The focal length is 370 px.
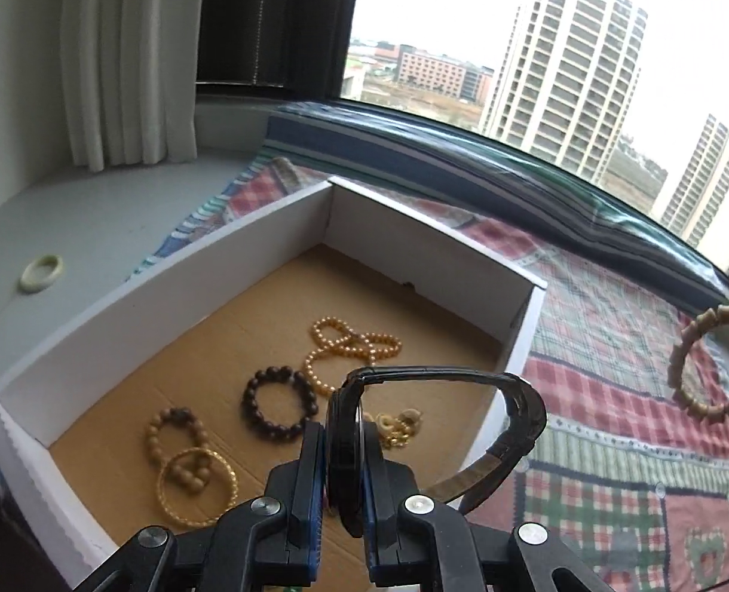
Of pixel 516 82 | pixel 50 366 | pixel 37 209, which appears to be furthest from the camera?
pixel 516 82

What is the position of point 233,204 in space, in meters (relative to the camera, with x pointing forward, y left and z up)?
(0.550, 0.205, 0.151)

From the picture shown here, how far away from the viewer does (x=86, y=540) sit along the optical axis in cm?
13.6

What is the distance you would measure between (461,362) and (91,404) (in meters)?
0.398

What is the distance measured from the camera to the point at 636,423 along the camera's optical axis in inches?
15.56

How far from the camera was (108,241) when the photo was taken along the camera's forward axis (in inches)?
18.63

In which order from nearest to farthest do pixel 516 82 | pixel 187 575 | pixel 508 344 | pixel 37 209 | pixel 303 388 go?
1. pixel 187 575
2. pixel 303 388
3. pixel 508 344
4. pixel 37 209
5. pixel 516 82

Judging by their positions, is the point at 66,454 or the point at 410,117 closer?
the point at 66,454

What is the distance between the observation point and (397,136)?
0.672 meters

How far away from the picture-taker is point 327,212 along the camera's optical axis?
499 millimetres

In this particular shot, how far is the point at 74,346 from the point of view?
0.758 feet

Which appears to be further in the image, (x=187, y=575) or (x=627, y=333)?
(x=627, y=333)

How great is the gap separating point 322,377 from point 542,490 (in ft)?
0.838

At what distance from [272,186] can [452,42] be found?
0.529 metres

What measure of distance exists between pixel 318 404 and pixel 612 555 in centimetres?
36.4

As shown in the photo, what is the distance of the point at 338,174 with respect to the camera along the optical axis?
71.9cm

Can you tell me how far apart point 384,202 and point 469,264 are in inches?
5.11

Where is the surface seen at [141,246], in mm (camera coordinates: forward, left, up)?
(476, 329, 83)

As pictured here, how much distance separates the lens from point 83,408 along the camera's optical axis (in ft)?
0.852

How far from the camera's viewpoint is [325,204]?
1.589ft

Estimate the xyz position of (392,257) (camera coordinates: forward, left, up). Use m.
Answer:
(0.483, -0.037, 0.051)

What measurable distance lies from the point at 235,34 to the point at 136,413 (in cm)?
87.3

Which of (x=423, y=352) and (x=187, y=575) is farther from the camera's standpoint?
(x=423, y=352)
